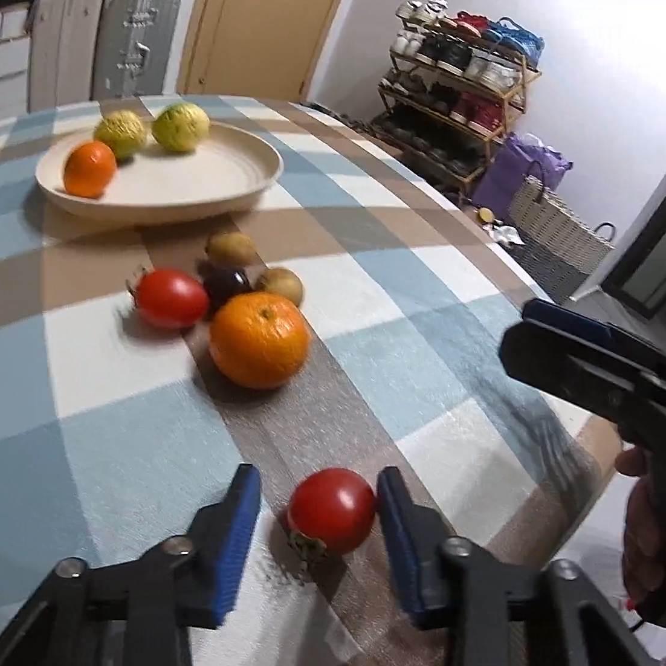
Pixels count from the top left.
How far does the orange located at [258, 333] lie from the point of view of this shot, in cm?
About 14.0 cm.
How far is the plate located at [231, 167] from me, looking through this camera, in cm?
About 28.3 cm.
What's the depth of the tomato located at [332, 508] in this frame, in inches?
About 4.4 in.
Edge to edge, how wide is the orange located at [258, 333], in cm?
About 4.0 cm.
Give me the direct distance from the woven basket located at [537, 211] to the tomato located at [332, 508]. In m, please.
About 1.116 m.
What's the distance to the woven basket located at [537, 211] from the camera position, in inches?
About 34.0 in.
